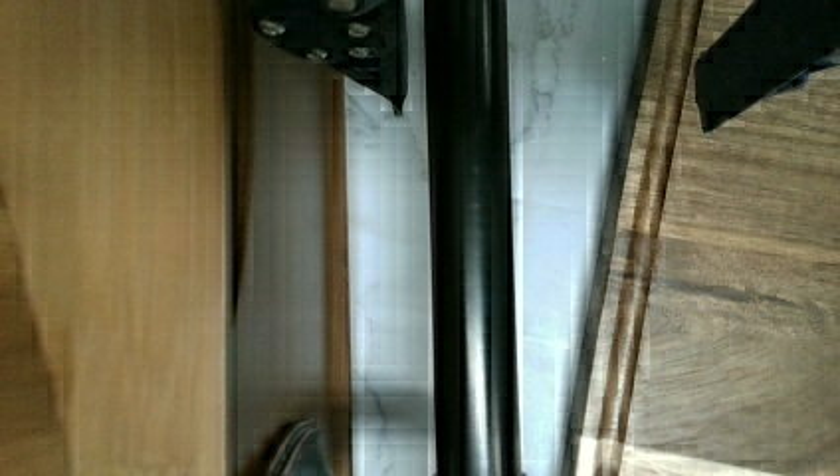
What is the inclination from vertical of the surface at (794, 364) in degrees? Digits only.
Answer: 89
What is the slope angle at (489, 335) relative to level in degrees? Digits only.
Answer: 20
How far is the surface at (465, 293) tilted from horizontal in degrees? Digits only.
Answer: 7
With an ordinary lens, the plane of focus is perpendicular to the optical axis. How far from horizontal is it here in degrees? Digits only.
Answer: 4
